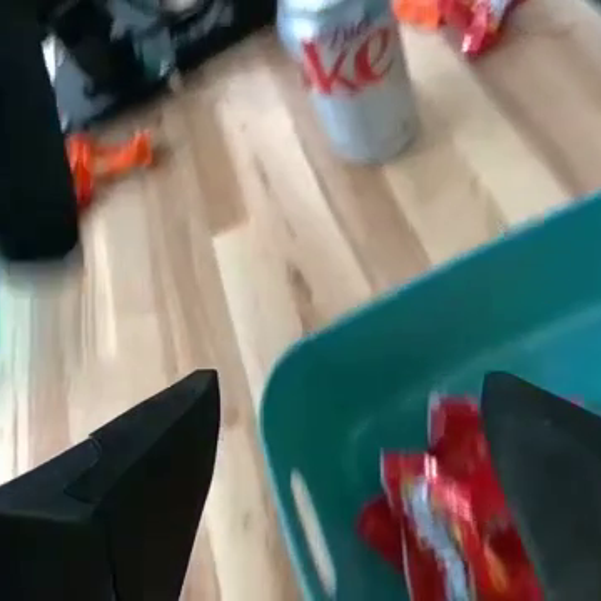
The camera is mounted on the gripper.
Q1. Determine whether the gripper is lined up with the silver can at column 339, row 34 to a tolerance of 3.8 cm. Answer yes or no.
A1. no

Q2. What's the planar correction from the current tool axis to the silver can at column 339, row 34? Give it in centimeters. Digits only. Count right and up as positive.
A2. [0.7, 9.4]

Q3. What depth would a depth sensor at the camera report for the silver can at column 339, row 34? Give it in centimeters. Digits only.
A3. 29.0

